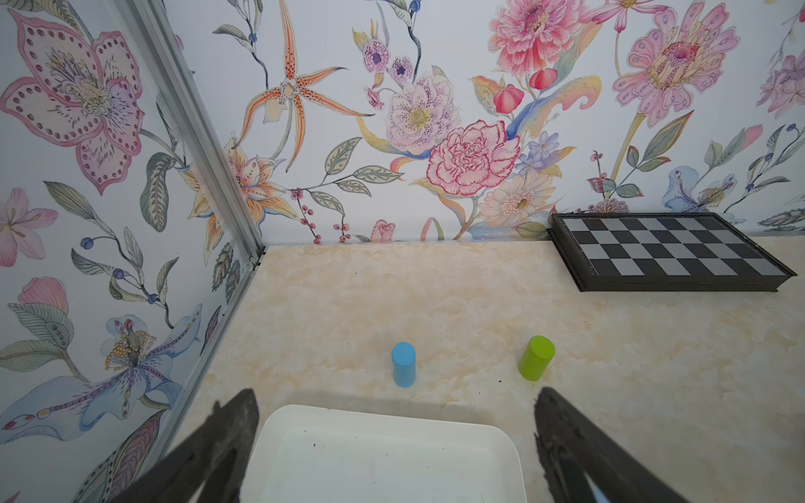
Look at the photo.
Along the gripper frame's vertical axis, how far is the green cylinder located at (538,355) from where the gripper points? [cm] Down by 17.6 cm.
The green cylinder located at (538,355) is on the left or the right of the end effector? Right.
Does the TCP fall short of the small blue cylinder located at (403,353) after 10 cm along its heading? Yes.
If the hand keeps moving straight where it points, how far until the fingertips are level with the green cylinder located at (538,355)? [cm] 18.5 cm.
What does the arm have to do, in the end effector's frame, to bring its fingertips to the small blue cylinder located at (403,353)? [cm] Right by 0.6 cm; down by 17.9 cm; forward by 19.0 cm.
